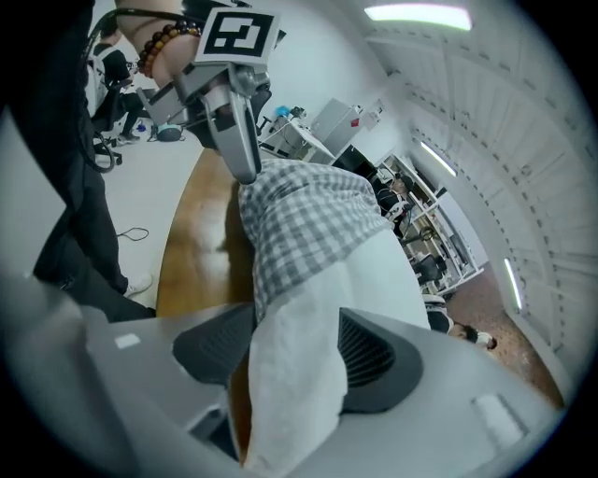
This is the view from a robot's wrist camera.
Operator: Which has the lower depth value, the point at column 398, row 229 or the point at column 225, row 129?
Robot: The point at column 225, row 129 sits closer.
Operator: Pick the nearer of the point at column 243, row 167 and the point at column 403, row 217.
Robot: I'd say the point at column 243, row 167.
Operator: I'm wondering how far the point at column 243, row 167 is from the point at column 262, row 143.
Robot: ~2.346 metres
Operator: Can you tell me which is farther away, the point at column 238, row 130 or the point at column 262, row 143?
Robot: I'd go with the point at column 262, row 143.
